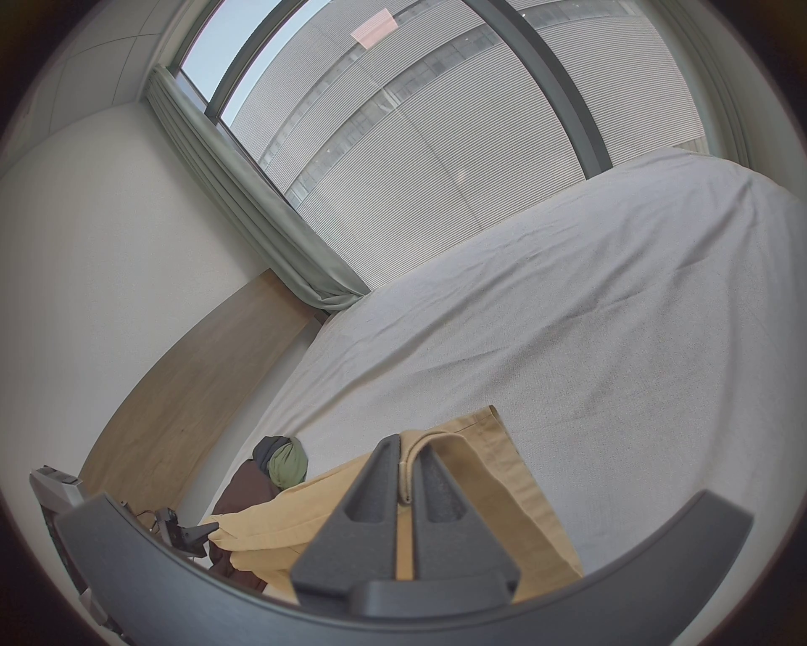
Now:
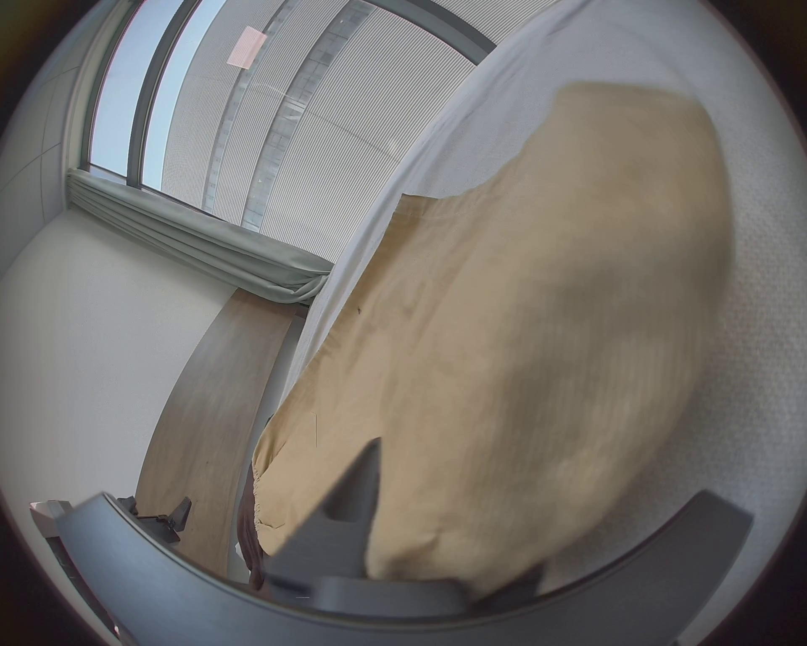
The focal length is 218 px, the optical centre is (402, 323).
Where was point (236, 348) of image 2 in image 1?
[246, 330]
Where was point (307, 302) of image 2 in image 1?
[328, 311]
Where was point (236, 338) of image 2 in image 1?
[249, 320]
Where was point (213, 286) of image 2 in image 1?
[247, 255]
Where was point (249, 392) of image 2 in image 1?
[244, 379]
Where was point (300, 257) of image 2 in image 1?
[339, 269]
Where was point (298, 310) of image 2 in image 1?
[317, 313]
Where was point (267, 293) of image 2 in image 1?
[296, 288]
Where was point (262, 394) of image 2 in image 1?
[255, 386]
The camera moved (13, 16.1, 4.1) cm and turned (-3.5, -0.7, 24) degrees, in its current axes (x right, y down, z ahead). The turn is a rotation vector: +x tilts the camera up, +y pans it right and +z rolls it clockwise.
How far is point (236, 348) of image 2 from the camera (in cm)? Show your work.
Match in image 1: (246, 330)
Lens distortion: too large to triangulate
Depth ≈ 89.6 cm
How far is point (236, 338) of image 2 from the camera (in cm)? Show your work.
Match in image 1: (249, 320)
Lens distortion: too large to triangulate
Depth ≈ 92.5 cm
